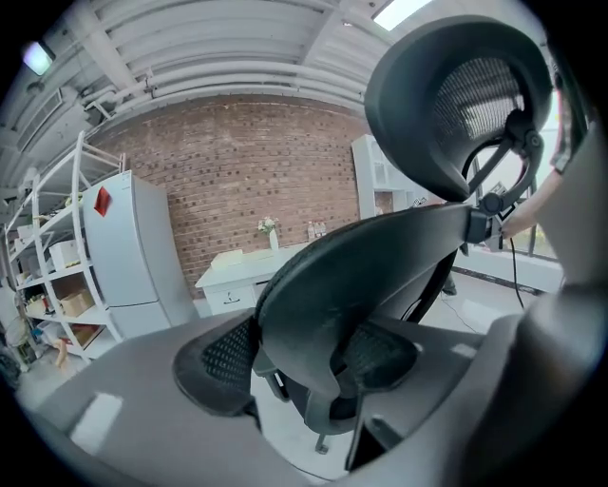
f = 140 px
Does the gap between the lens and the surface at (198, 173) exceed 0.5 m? yes
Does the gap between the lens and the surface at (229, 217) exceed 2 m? no
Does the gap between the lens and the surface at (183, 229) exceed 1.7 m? no
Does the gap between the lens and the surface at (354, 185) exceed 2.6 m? no
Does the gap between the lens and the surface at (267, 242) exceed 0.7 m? yes
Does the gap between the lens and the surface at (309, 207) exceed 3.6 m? no
